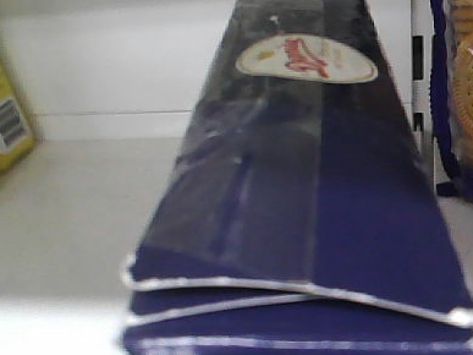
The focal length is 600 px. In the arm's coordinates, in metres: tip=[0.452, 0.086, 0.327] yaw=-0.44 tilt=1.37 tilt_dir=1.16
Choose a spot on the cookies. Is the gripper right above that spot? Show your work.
Cookies: at (302, 216)
Where the gripper would land: (302, 337)
Error right in the image ≈ 0.006 m
Error up in the image ≈ -0.024 m (measured in the arm's xy plane; from this camera angle, the point appears above the landing spot)
Image right, in the arm's axes = (cos(yaw), sin(yaw)) = (cos(-0.44), sin(-0.44)) = (0.905, -0.426)
Image up, in the arm's axes = (-sin(yaw), cos(yaw)) = (0.426, 0.905)
Move = error right * image right + error up * image up = 0.006 * (0.905, -0.426) + (-0.024) * (0.426, 0.905) = (-0.005, -0.024) m
New position = tip + move = (0.452, 0.086) + (-0.005, -0.024) = (0.447, 0.062) m
Distance to move = sqrt((-0.005)^2 + (-0.024)^2) = 0.025 m
Lined up (within 0.02 m)? 0.025 >= 0.02, so no
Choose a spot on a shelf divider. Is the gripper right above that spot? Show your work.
Shelf divider: at (418, 58)
Where the gripper would land: (302, 337)
Error right in the image ≈ 0.066 m
Error up in the image ≈ 0.262 m
Image right, in the arm's axes = (cos(yaw), sin(yaw)) = (cos(-0.44), sin(-0.44)) = (0.905, -0.426)
Image up, in the arm's axes = (-sin(yaw), cos(yaw)) = (0.426, 0.905)
Move = error right * image right + error up * image up = 0.066 * (0.905, -0.426) + 0.262 * (0.426, 0.905) = (0.171, 0.209) m
New position = tip + move = (0.452, 0.086) + (0.171, 0.209) = (0.623, 0.295) m
Distance to move = sqrt(0.171^2 + 0.209^2) = 0.270 m
Lined up (within 0.02 m)? 0.270 >= 0.02, so no
